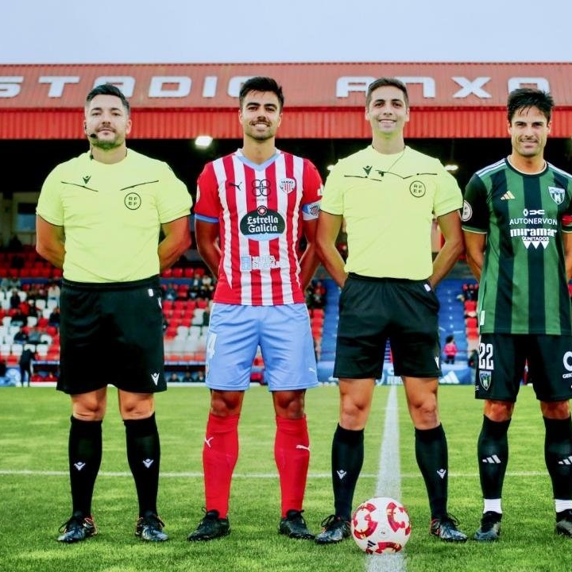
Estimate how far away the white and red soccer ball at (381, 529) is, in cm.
414.5
